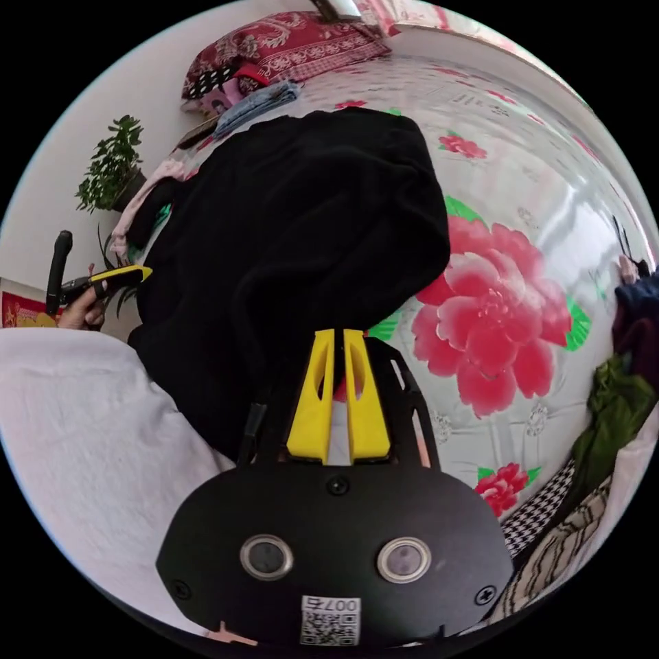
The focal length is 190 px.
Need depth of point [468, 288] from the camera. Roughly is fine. Point [468, 288] is at a depth of 6 in.
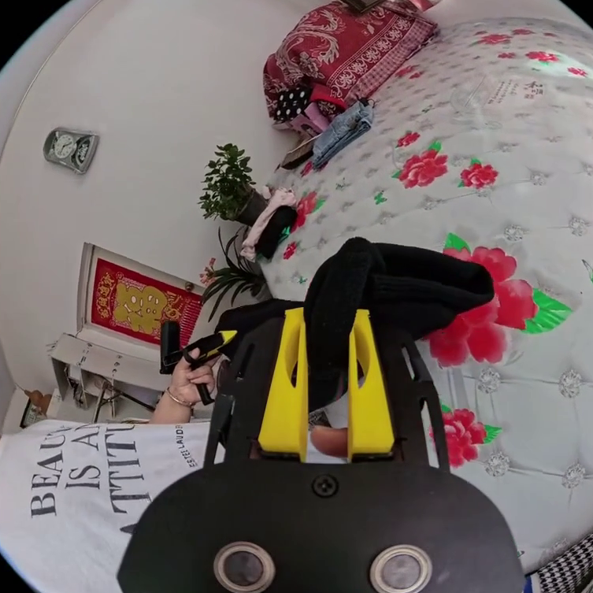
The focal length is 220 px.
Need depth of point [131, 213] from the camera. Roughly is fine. Point [131, 213] is at a depth of 52 in.
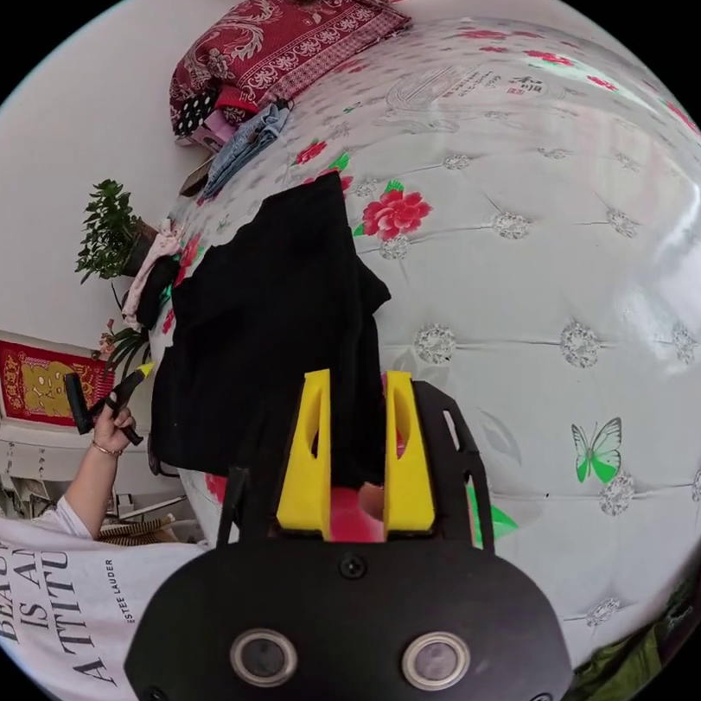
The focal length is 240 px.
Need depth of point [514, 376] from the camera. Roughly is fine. Point [514, 376] is at a depth of 6 in.
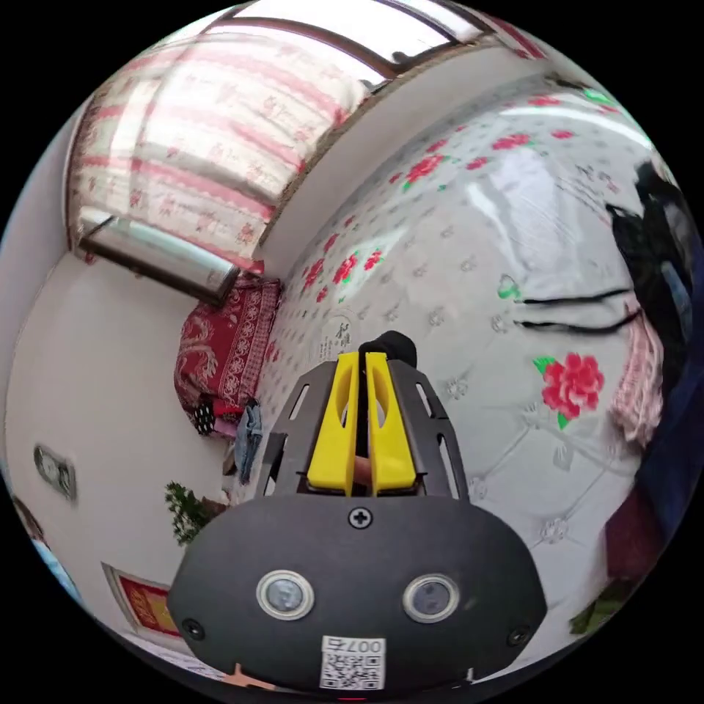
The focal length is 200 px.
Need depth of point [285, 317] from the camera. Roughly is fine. Point [285, 317] is at a depth of 49 in.
